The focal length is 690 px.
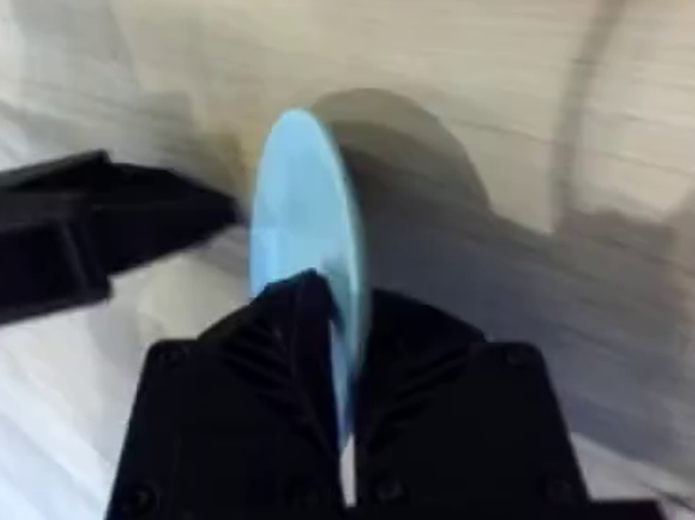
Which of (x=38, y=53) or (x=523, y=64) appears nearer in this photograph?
(x=523, y=64)

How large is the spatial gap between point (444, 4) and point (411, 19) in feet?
0.04

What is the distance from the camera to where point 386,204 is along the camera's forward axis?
224mm

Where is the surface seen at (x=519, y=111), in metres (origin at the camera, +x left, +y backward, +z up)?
(-0.046, -0.183, 0.040)

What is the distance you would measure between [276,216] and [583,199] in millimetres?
95

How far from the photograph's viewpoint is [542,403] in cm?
13.4

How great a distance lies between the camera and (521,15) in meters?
0.17

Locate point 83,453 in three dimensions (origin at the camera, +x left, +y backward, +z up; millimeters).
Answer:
(182, -472, -134)

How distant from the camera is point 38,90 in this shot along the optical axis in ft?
1.14

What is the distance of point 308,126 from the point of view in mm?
200

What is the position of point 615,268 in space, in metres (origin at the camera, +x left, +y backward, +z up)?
(-0.070, -0.181, -0.002)

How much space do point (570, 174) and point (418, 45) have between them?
5.7cm

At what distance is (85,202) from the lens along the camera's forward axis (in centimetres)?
22.7

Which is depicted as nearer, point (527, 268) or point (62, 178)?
point (527, 268)

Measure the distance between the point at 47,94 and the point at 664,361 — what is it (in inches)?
12.01

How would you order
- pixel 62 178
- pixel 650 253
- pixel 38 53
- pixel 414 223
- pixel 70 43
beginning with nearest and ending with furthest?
pixel 650 253 < pixel 414 223 < pixel 62 178 < pixel 70 43 < pixel 38 53

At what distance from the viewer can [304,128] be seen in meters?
0.20

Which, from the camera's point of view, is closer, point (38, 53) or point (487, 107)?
point (487, 107)

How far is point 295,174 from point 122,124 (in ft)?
0.44

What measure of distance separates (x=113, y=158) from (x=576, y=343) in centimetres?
22.8

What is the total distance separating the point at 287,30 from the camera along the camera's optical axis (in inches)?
8.87

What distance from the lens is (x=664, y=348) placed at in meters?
0.18

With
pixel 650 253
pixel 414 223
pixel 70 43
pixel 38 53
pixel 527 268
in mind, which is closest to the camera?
pixel 650 253
